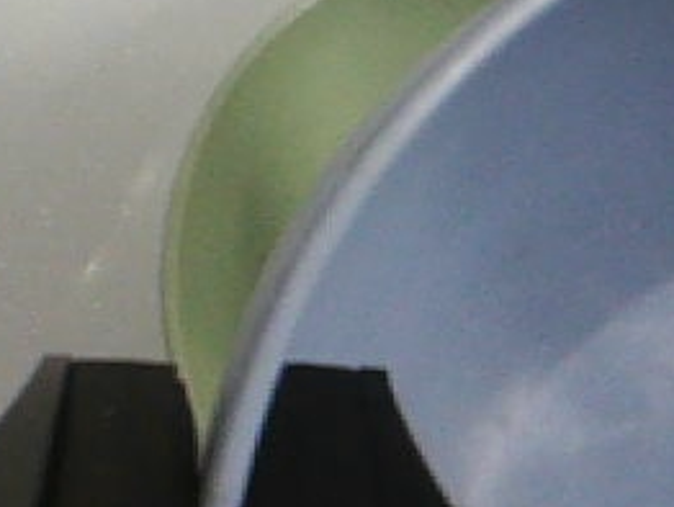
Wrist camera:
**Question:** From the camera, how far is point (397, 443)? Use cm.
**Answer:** about 10.5 cm

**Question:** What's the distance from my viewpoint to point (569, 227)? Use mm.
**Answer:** about 158 mm

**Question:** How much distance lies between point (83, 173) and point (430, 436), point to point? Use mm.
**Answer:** about 143 mm

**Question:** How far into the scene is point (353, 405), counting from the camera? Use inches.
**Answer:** about 4.3 in

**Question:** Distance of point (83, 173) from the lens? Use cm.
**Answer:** about 28.1 cm

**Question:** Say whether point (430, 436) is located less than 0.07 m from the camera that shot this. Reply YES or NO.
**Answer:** NO

